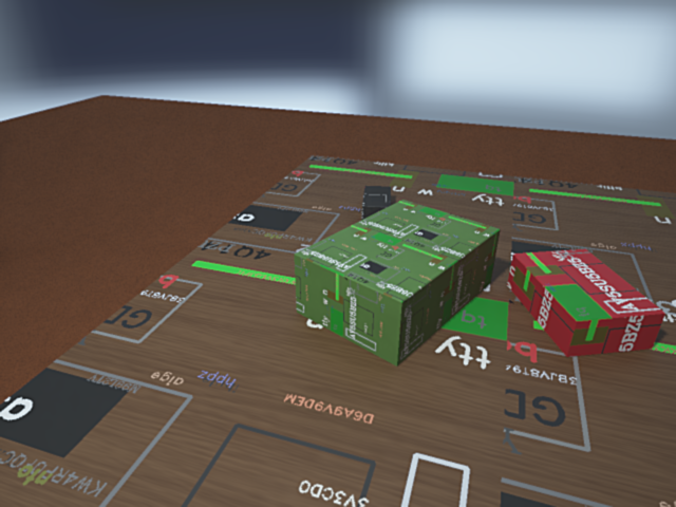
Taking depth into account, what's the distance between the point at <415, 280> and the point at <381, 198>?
280 millimeters.
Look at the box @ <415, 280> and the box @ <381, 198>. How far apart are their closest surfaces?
75 millimeters.
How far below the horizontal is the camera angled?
28°.
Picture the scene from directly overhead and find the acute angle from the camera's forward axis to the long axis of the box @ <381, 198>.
5°.
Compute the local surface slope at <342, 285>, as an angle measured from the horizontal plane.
90°.
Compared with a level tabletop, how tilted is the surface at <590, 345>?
90°.
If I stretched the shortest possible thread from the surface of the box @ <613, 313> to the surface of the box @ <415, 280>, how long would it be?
16 millimeters.
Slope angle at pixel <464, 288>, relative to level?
90°.
